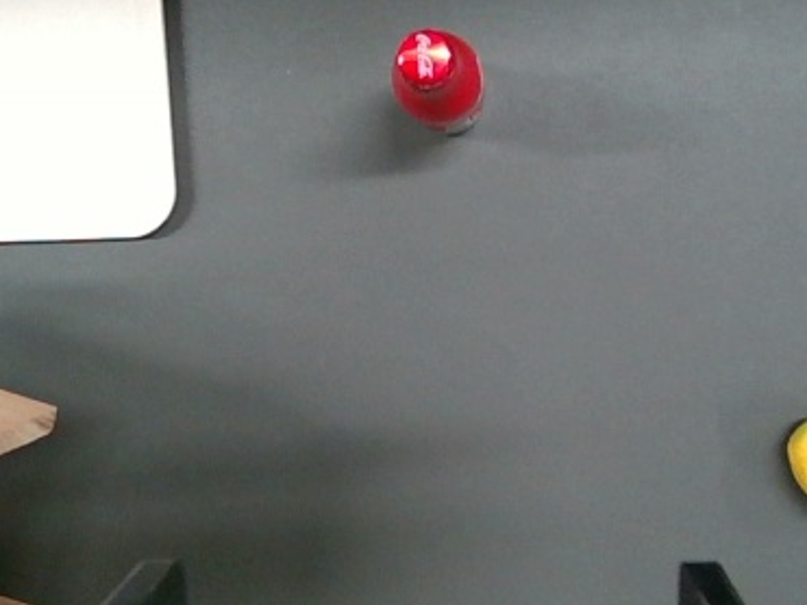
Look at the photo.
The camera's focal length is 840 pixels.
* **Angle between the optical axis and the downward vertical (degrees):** 9
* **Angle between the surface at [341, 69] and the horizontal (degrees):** 0
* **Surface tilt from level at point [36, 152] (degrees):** 0
